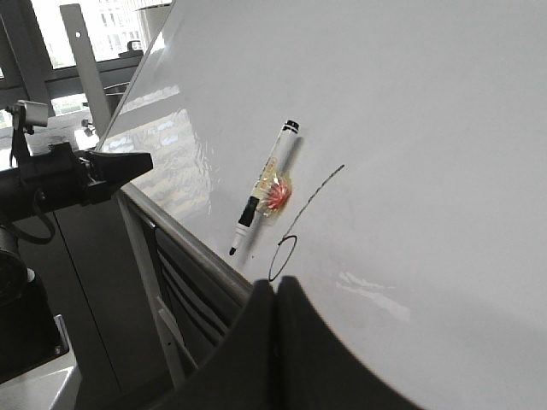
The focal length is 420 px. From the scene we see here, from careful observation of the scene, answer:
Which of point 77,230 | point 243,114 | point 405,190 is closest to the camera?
point 405,190

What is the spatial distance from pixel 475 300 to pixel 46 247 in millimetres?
1050

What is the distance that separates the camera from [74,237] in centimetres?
106.3

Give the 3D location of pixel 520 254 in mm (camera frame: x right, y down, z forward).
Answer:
(135, 32, 235)

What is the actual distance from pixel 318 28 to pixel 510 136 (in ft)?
0.847

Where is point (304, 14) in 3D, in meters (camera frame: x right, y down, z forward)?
(0.032, -0.207, 0.478)

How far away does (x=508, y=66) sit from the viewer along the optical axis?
0.899ft

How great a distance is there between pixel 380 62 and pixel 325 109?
6.5 cm

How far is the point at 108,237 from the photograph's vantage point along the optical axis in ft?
3.640

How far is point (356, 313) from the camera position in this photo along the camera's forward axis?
302 millimetres

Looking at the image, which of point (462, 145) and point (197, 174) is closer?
point (462, 145)

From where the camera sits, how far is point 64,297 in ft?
3.599

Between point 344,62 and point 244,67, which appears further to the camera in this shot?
point 244,67

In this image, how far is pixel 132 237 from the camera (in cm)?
103.1

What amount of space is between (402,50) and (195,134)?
328 mm

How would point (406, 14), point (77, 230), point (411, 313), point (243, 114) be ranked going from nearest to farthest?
1. point (411, 313)
2. point (406, 14)
3. point (243, 114)
4. point (77, 230)

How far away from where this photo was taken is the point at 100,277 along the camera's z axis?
1.128 metres

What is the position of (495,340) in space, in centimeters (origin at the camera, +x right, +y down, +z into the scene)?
(11.9, 7.9, 23.0)

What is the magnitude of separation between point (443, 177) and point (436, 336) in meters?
0.104

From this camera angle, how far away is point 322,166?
0.377 m

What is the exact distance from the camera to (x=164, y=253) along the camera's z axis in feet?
1.998

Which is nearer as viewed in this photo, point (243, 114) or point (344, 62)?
point (344, 62)

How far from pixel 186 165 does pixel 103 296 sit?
0.738 meters
